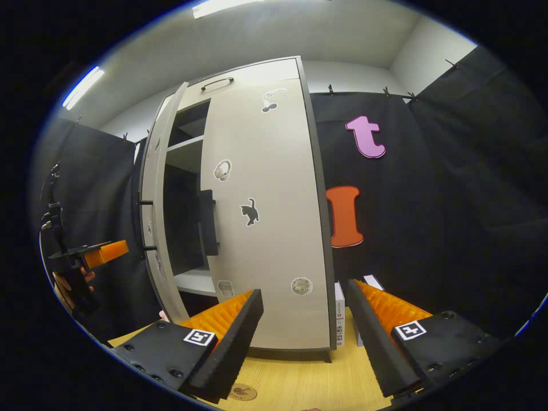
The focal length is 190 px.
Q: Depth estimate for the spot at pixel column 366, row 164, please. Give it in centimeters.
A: 79.3 centimeters.
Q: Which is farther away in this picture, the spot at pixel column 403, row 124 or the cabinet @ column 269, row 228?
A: The spot at pixel column 403, row 124.
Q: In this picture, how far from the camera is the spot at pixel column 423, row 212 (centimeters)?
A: 70.1 centimeters.
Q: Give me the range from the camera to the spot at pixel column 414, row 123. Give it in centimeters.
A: 74.9 centimeters.
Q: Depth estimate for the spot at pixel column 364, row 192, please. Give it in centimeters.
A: 78.5 centimeters.
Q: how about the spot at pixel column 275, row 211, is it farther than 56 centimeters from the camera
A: No.
